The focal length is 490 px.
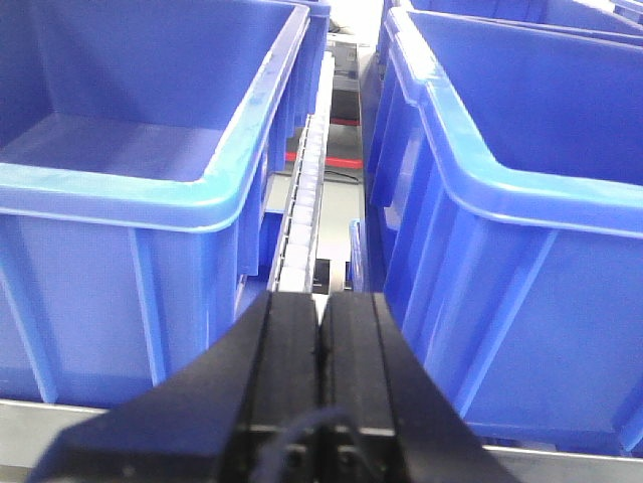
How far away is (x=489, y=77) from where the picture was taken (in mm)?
533

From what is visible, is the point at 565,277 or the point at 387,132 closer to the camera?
the point at 565,277

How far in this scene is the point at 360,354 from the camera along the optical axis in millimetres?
91

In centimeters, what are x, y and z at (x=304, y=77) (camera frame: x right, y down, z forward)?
(-0.6, -16.5, 57.9)

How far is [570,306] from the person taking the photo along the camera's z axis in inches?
9.22

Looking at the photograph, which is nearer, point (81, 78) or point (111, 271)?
point (111, 271)

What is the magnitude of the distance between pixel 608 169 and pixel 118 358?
0.534 metres

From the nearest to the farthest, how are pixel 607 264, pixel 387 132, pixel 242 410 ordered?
pixel 242 410, pixel 607 264, pixel 387 132

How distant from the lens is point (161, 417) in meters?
0.066

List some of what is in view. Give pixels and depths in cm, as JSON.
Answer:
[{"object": "long roller lane", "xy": [302, 201], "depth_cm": 54.6}]

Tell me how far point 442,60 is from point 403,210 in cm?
25.4

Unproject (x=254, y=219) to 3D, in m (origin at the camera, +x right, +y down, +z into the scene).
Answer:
(-0.038, 0.000, 0.342)

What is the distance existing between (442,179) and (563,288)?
74mm

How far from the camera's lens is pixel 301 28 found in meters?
0.452

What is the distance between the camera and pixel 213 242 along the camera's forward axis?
0.747ft

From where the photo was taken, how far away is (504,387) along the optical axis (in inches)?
10.69

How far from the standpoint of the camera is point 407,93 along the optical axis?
326 millimetres

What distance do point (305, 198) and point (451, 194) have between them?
1.141ft
